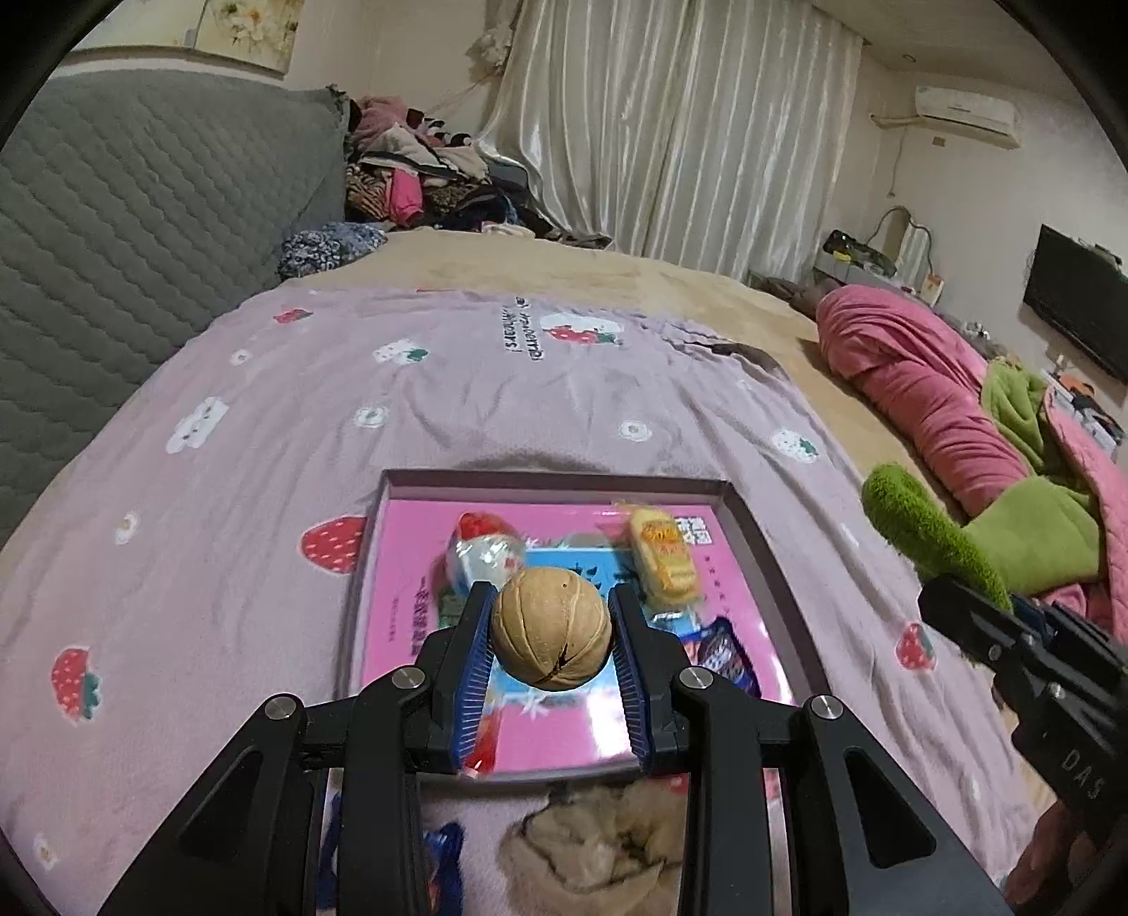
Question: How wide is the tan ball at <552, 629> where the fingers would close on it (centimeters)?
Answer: Something like 2.9 centimeters.

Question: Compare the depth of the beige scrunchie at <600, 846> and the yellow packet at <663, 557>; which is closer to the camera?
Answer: The closer one is the beige scrunchie.

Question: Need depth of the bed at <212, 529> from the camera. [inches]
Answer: Around 10.6 inches.

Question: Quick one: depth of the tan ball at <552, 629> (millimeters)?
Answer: Around 96 millimeters.

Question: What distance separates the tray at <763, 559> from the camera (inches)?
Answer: It's about 12.9 inches away.

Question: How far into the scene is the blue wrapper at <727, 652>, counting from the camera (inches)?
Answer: Estimated at 9.9 inches.

